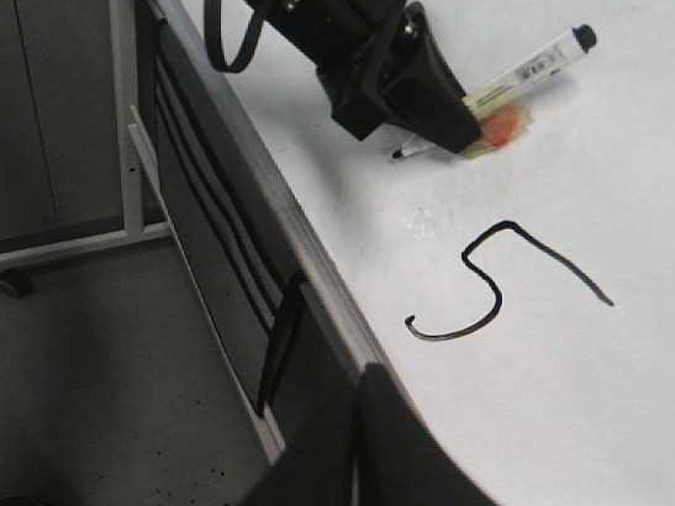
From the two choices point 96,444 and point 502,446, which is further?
point 96,444

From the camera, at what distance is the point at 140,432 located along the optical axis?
1197 millimetres

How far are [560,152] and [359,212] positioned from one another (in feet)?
0.419

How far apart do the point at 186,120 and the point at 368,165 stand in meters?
0.351

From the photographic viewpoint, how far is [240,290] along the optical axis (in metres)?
0.664

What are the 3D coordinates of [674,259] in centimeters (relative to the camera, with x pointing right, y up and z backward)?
(16.2, -0.3, -28.6)

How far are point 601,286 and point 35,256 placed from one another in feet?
4.279

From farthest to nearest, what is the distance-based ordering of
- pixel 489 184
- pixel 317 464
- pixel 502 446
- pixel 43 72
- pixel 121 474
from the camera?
pixel 121 474 > pixel 43 72 > pixel 489 184 > pixel 502 446 > pixel 317 464

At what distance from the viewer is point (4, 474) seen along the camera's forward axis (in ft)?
3.830

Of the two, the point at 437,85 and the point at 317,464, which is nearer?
the point at 317,464

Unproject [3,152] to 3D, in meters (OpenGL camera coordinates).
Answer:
(-0.576, 0.174, -1.073)

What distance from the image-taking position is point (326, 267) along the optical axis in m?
0.390

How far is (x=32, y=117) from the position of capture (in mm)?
1013

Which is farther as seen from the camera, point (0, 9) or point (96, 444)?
point (96, 444)

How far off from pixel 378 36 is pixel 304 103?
5.87 inches

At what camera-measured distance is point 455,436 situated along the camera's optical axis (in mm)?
321

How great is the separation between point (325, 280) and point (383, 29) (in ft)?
0.521

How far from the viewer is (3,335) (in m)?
1.329

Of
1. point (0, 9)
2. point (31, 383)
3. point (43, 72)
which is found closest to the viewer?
point (0, 9)

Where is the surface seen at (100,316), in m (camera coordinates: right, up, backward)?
(-0.509, -0.136, -1.329)

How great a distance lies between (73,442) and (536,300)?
3.688 feet

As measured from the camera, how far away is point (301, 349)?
1.943 feet

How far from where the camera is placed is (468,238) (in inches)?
13.61
